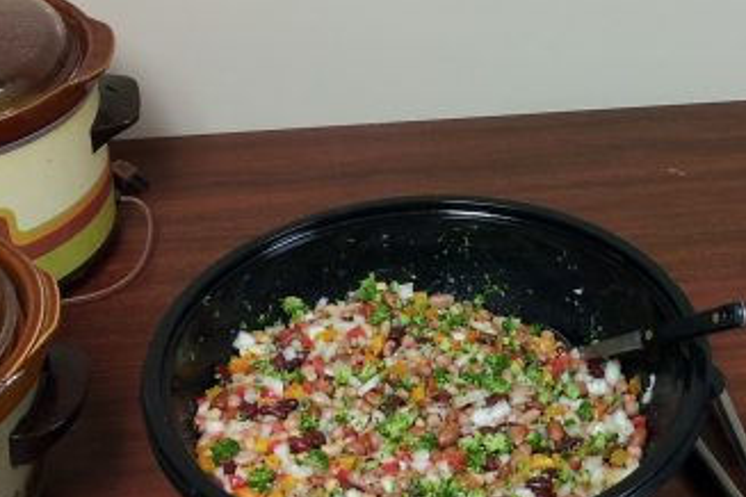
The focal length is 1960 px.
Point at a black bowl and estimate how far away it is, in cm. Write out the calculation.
Pixel: (430, 261)
Opposite edges: (142, 393), (703, 343)
Apparent size = √((703 − 142)² + (393 − 343)²) = 563 px
True size ≈ 39.8 cm
Depth = focal length × true size ÷ apparent size = 1960 × 39.8 ÷ 563 = 138.6 cm
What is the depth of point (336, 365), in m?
1.395
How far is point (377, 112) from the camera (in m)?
1.708
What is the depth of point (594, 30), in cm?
169.5
